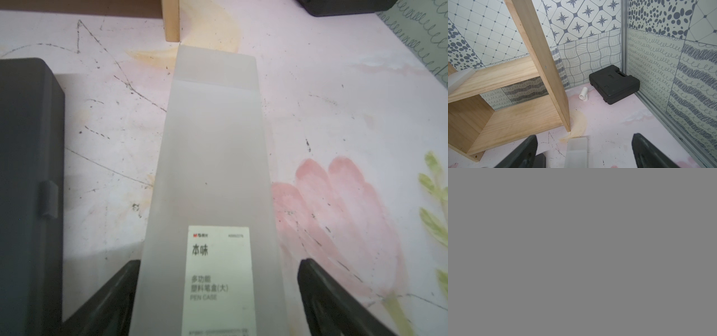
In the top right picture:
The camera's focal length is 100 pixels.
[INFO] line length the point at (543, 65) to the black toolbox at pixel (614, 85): 35.3 cm.
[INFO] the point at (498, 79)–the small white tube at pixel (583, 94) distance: 34.5 cm.
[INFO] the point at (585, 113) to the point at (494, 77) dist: 37.1 cm.
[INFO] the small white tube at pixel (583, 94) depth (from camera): 52.6 cm.
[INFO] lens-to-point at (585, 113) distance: 49.8 cm.
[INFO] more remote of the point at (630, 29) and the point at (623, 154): The point at (630, 29).
